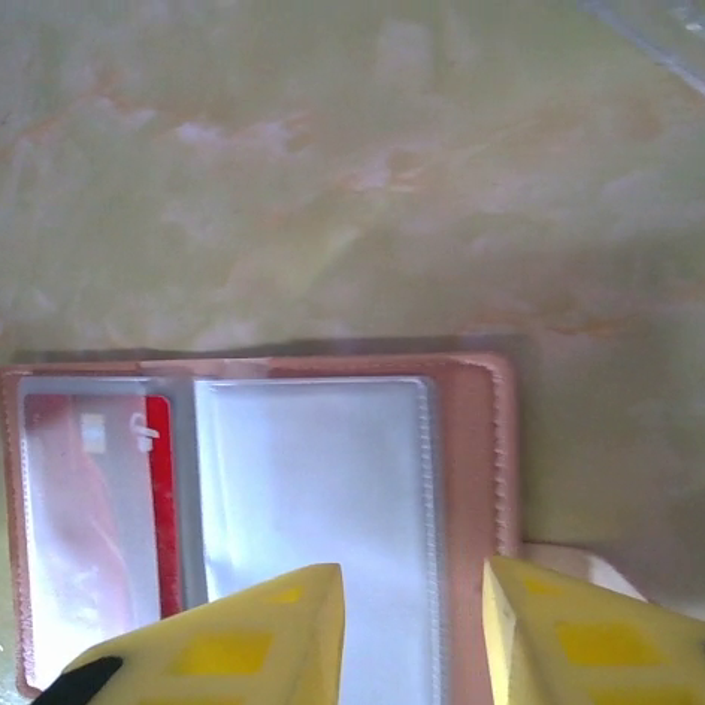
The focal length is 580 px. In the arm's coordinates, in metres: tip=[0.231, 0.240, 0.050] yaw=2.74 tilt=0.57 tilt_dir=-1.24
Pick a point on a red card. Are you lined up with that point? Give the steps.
Red card: pixel (156, 495)
Where the gripper would land: (481, 519)
Offset right in the picture ≈ -0.092 m
Offset up in the picture ≈ -0.001 m
Picture right, in the arm's axes = (cos(yaw), sin(yaw)) = (cos(2.74), sin(2.74)) = (-0.920, 0.391)
Picture up, in the arm's axes = (-sin(yaw), cos(yaw)) = (-0.391, -0.920)
Move = offset right × picture right + offset up × picture up = -0.092 × (-0.920, 0.391) + (-0.001) × (-0.391, -0.920) = (0.085, -0.035) m
Goal = tip + move = (0.231, 0.240) + (0.085, -0.035) = (0.316, 0.205) m
Length of the move = √(0.085² + (-0.035)²) = 0.092 m
Lined up (within 0.02 m)? 0.092 ≥ 0.02, so no
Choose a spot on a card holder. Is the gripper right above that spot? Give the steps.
Card holder: pixel (495, 450)
Where the gripper would land: (481, 519)
Offset right in the picture ≈ 0.003 m
Offset up in the picture ≈ 0.015 m
Picture right, in the arm's axes = (cos(yaw), sin(yaw)) = (cos(2.74), sin(2.74)) = (-0.920, 0.391)
Picture up, in the arm's axes = (-sin(yaw), cos(yaw)) = (-0.391, -0.920)
Move = offset right × picture right + offset up × picture up = 0.003 × (-0.920, 0.391) + 0.015 × (-0.391, -0.920) = (-0.009, -0.013) m
Goal = tip + move = (0.231, 0.240) + (-0.009, -0.013) = (0.222, 0.227) m
Length of the move = √((-0.009)² + (-0.013)²) = 0.016 m
Lined up (within 0.02 m)? 0.016 < 0.02, so yes
